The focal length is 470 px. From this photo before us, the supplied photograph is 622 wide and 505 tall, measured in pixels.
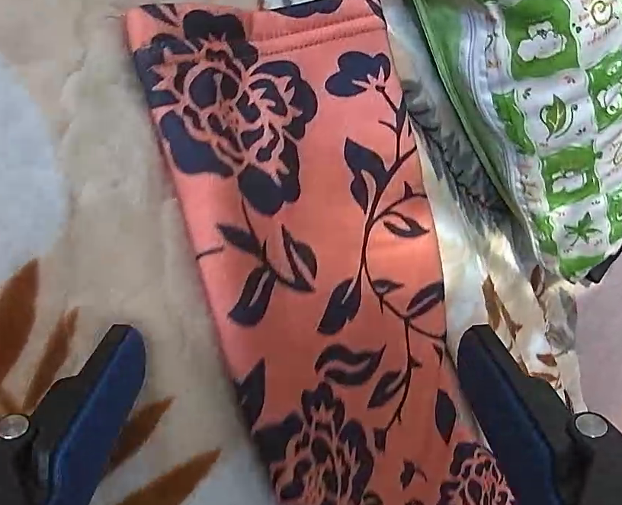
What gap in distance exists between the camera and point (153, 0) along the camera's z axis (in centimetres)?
13.4

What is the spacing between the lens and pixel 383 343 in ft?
0.640

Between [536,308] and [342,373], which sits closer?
[342,373]

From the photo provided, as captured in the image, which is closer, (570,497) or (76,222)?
(570,497)

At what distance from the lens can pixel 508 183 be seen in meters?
0.284

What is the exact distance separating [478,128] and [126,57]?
0.707 feet

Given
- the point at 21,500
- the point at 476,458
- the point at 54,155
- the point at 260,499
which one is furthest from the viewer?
the point at 476,458

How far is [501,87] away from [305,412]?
192mm

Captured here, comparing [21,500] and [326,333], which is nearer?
[21,500]

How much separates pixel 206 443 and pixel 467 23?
0.226 m

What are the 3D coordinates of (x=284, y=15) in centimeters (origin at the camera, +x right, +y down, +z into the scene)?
(-1.0, -9.6, 17.3)

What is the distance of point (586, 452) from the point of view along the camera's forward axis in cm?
6.7

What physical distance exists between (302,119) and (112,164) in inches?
3.22

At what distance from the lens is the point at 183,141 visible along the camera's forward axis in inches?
5.14

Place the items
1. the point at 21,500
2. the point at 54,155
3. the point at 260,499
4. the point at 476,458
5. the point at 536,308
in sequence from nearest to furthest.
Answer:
the point at 21,500
the point at 54,155
the point at 260,499
the point at 476,458
the point at 536,308

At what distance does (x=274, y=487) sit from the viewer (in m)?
0.134

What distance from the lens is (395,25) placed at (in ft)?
0.807

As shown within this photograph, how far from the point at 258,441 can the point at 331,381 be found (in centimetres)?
4.0

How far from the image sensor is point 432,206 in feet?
0.727

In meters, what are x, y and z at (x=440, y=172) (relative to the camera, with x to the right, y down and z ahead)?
(0.070, -0.042, 0.243)

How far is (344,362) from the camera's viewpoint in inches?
6.70

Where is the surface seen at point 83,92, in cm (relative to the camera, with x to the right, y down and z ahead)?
(-6.3, -4.3, 11.2)

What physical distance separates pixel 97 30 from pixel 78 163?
0.143ft
